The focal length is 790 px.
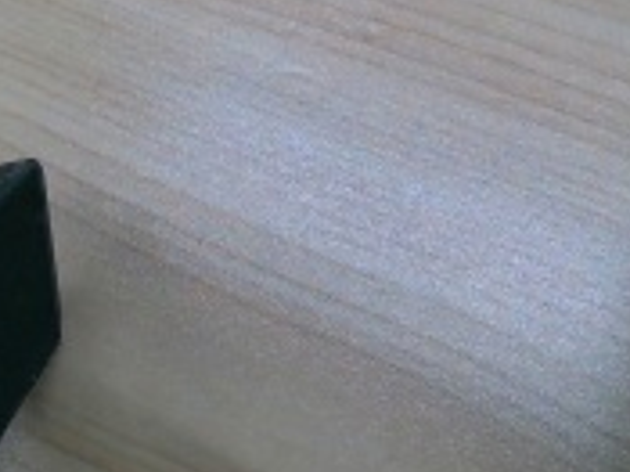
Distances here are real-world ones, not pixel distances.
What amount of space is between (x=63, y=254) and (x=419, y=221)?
49mm

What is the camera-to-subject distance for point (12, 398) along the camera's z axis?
0.082m

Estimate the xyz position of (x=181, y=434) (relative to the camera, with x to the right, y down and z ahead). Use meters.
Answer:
(-0.016, 0.024, 0.099)

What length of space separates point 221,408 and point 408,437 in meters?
0.023

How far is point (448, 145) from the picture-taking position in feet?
0.369

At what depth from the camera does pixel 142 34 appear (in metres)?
0.120

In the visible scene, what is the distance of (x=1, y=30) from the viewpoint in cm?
12.0

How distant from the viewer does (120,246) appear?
0.108 metres

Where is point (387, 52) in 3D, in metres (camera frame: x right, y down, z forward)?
(0.011, -0.028, 0.118)

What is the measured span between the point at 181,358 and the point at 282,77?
0.044 meters

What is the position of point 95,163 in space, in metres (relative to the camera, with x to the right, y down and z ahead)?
(-0.031, -0.010, 0.112)

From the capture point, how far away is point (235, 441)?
98mm

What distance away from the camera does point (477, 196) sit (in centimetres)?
11.0

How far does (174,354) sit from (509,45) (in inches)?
2.66

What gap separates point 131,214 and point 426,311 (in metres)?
0.042

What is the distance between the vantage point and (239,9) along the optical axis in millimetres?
121

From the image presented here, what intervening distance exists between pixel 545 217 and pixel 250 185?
41 millimetres

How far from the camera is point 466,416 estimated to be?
99 mm
